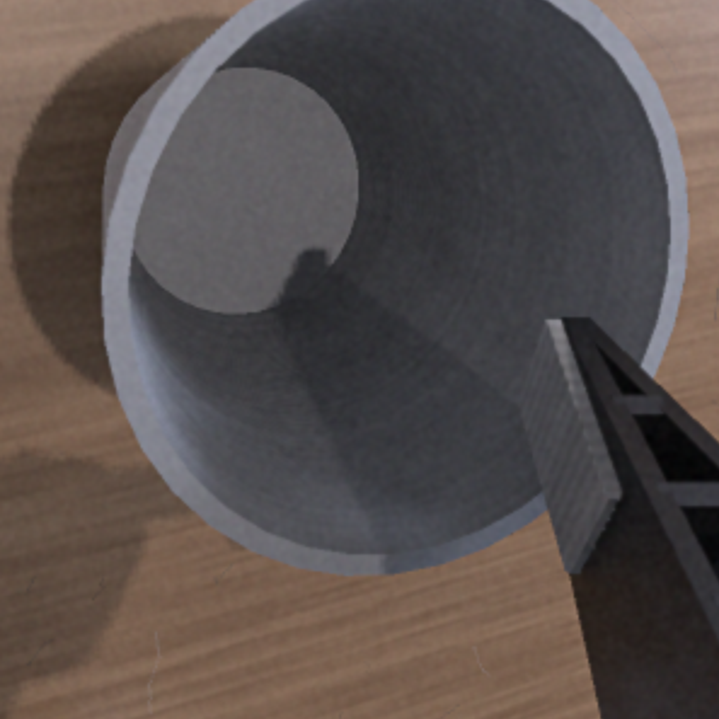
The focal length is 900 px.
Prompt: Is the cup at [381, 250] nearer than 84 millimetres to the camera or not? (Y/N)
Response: N

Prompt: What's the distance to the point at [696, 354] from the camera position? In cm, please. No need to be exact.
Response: roughly 25 centimetres

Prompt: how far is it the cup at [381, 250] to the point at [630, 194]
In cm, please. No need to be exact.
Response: roughly 6 centimetres

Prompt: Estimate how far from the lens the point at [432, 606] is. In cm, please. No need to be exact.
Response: roughly 24 centimetres

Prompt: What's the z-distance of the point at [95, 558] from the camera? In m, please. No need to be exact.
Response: roughly 0.20 metres

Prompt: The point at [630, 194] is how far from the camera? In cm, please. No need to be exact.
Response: roughly 13 centimetres

